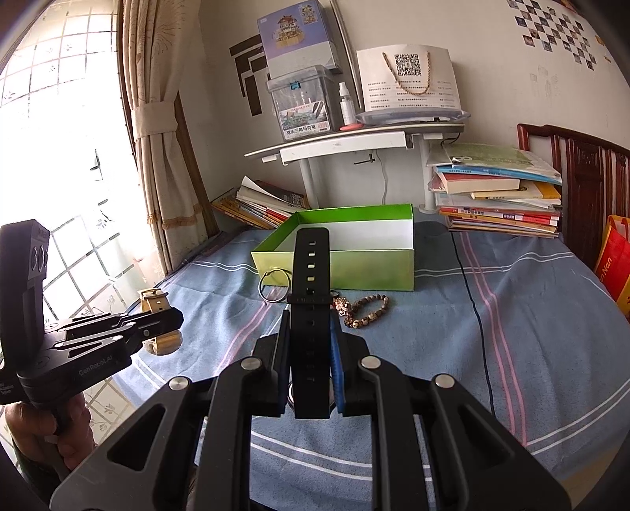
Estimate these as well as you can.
Query: Give me the depth of point column 353, row 305. Report lengths in cm.
Result: 34.2
Query: Give me the depth of point column 372, row 218. Report lengths in cm.
Result: 52.3
Query: Give me the depth of the black watch @ column 311, row 275. Report lengths in cm.
Result: 12.3
Query: Give me the depth of point column 422, row 241. Report lengths in cm.
Result: 46.2
